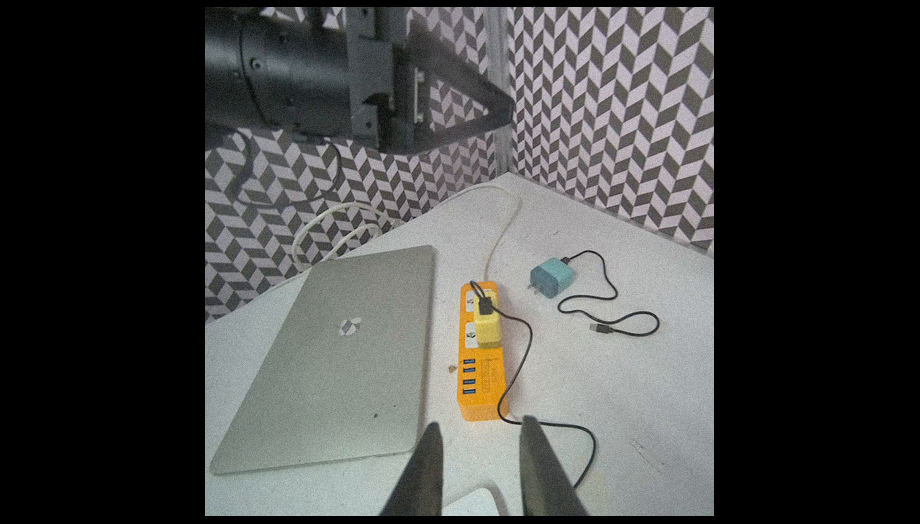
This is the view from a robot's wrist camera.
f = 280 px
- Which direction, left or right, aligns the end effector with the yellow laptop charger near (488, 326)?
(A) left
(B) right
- (B)
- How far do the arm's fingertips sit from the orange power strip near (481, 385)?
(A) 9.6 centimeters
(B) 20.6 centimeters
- (B)
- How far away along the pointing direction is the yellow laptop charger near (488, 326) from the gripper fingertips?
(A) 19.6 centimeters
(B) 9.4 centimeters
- (A)
